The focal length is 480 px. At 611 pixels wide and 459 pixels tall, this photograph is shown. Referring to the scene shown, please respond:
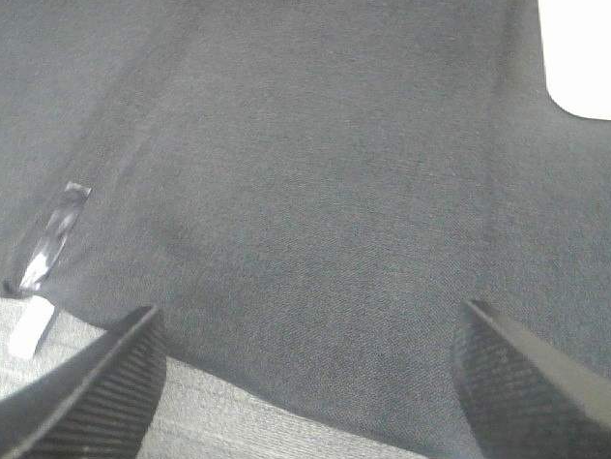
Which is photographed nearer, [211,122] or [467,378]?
[467,378]

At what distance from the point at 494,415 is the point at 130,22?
0.469 m

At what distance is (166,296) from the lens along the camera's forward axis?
337 millimetres

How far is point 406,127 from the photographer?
1.291 ft

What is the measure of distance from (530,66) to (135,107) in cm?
34.0

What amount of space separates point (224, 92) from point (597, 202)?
306 millimetres

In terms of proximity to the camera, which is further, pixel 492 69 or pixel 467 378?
pixel 492 69

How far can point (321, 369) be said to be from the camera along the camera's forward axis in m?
0.314

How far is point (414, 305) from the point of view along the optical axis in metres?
0.330

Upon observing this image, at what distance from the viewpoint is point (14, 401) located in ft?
0.256

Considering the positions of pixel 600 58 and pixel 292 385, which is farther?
pixel 600 58

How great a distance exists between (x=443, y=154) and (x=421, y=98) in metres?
0.058

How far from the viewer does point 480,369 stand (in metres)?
0.105

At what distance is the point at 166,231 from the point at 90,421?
0.939ft

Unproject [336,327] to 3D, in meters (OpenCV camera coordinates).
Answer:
(0.021, 0.065, 0.325)

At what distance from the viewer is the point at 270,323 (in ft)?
1.075

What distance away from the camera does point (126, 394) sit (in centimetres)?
9.7

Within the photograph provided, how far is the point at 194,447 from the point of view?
29.7 centimetres

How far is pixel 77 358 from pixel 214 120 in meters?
0.333

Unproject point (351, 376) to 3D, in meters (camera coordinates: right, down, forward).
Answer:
(0.029, 0.093, 0.312)

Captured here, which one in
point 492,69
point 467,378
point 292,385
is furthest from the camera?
point 492,69

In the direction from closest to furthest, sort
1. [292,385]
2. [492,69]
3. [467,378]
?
[467,378], [292,385], [492,69]

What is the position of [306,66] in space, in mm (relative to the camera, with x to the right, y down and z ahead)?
(1, -144, 425)
